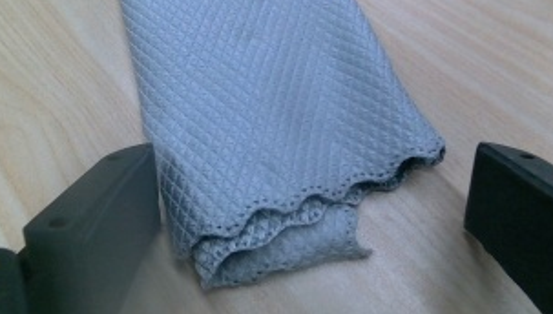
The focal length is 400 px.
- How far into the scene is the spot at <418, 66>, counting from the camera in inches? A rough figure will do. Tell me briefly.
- Somewhere near 5 inches.
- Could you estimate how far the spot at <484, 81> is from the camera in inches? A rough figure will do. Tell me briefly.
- Roughly 5 inches.
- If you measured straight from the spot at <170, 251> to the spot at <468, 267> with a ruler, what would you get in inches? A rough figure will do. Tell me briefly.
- About 3 inches.
